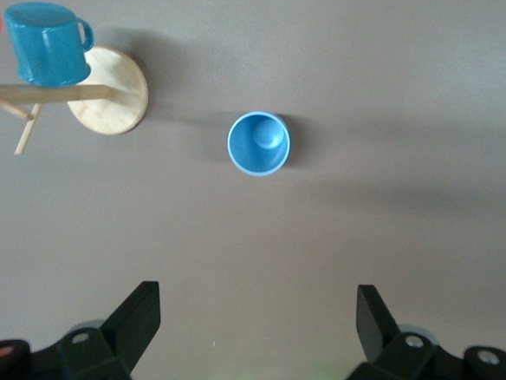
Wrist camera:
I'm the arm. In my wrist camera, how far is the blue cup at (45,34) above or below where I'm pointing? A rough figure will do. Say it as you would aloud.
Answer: up: nineteen centimetres
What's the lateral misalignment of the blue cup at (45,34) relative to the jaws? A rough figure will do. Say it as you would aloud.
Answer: left: twenty-four centimetres
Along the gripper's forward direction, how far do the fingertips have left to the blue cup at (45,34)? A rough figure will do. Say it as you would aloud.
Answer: twenty centimetres
